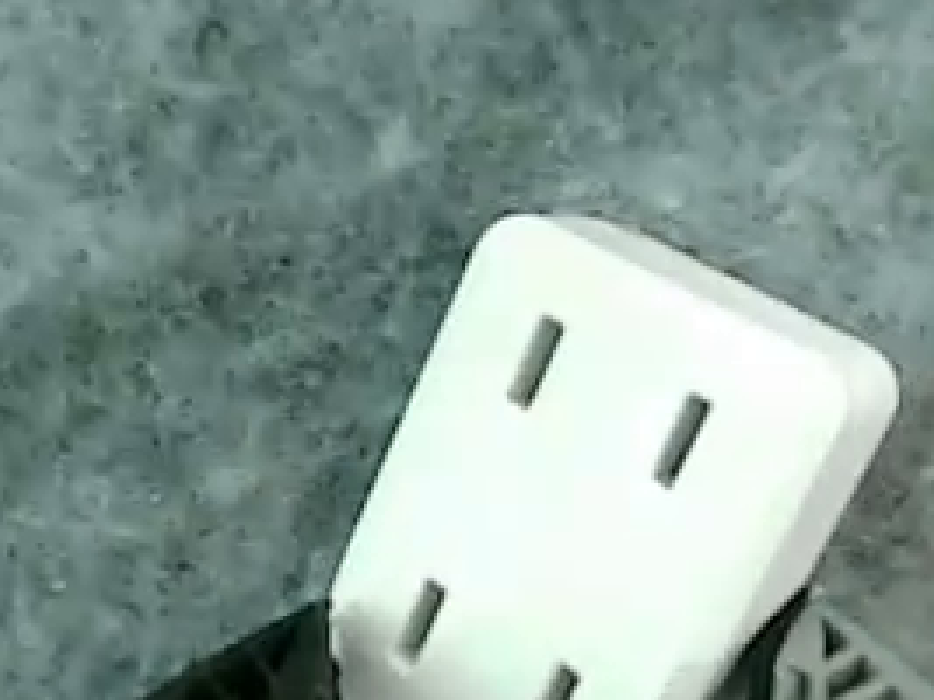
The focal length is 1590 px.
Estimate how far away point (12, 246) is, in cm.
15.5
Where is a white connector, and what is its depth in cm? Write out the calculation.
Position in the image: (634, 439)
Endpoints: (372, 495), (726, 672)
Size in pixels = sqrt((726 - 372)^2 + (672 - 495)^2) = 396 px
Real size ≈ 3.1 cm
Distance = focal length * real size / size in pixels = 1590 * 3.1 / 396 = 12.4 cm
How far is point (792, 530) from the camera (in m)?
0.119
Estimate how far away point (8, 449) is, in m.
0.159
